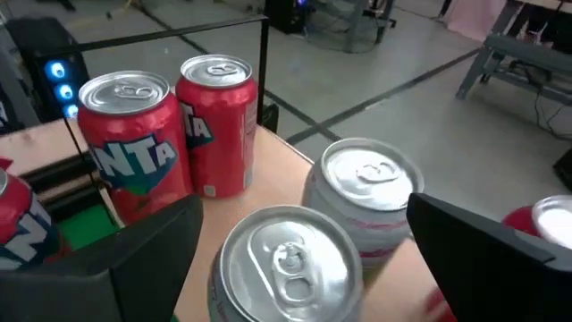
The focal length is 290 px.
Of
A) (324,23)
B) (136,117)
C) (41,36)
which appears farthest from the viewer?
(324,23)

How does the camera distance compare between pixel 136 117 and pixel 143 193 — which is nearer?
pixel 136 117

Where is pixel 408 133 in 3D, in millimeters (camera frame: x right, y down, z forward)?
(854, -167, 1967)

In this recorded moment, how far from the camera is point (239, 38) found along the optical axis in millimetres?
2868

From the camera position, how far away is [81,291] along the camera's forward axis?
1.95 inches

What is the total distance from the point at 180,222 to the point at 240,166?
17.6cm

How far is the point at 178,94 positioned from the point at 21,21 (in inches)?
73.97

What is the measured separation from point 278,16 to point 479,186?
2.472 metres

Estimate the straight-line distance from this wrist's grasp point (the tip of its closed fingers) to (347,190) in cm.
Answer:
4.1

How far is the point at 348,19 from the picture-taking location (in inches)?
117.59

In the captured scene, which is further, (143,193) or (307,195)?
(143,193)

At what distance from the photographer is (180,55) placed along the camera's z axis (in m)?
2.491

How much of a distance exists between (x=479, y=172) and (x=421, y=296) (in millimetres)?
1862

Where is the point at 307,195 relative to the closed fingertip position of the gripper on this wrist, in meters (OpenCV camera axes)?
(0.003, 0.002, 0.054)

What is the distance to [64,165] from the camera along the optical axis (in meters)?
0.331

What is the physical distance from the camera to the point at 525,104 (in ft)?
8.052

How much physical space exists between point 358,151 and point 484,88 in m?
3.078

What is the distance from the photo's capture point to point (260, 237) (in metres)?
0.119

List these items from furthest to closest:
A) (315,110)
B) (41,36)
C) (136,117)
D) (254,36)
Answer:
(254,36)
(315,110)
(41,36)
(136,117)

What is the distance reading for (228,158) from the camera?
245 mm

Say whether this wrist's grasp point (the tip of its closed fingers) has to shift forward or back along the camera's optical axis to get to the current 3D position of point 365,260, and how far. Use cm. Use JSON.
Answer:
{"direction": "forward", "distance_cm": 4.5}

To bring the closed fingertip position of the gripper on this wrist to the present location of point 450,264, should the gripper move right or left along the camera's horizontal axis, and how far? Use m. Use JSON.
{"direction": "right", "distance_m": 0.039}

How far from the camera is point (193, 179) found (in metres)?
0.264

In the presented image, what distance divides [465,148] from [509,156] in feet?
0.965

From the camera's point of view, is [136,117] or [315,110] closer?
[136,117]

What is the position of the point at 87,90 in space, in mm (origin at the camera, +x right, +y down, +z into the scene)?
(-125, -43, 182)

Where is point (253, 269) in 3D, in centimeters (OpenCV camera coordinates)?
(-1.1, 4.2, 10.9)
